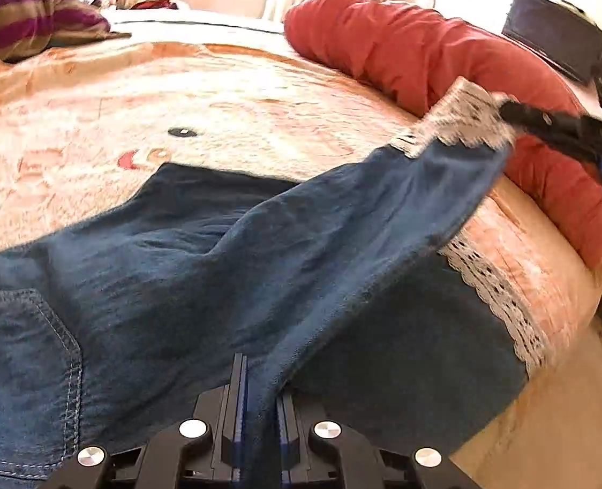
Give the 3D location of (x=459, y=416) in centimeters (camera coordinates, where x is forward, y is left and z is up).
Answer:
(15.8, -9.7, -9.6)

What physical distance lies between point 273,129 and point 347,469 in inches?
15.46

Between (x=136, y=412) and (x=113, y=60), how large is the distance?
0.561 metres

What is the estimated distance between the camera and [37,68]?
33.3 cm

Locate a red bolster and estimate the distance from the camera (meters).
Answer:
(396, 50), 0.640 meters

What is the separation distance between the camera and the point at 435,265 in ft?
0.831

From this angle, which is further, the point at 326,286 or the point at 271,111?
the point at 271,111

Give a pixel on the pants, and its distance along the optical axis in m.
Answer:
[102,296], 0.123 m

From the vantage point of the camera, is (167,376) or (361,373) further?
(361,373)

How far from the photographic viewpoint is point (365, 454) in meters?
0.063

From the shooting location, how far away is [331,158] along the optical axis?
1.240 feet

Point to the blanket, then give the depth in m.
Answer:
[48,146], 0.250 m

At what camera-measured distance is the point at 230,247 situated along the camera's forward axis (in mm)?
156

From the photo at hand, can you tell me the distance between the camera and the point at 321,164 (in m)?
0.359

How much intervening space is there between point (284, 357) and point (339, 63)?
0.852m

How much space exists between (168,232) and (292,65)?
26.03 inches

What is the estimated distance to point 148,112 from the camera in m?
0.340

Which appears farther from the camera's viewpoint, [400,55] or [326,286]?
[400,55]

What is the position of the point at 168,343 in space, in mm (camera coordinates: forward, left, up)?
(119, 53, -39)

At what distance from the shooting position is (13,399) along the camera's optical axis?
3.32 inches
